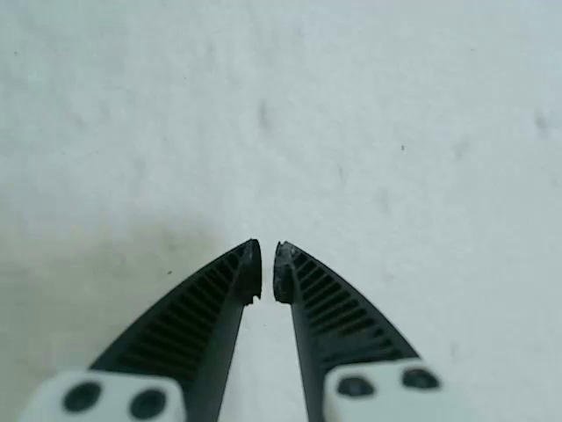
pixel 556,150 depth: 8.4 inches
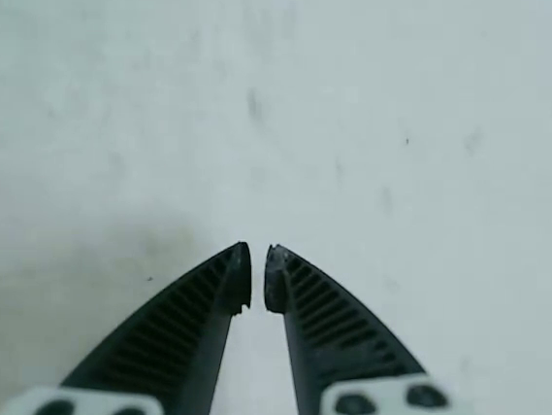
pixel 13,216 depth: 5.1 inches
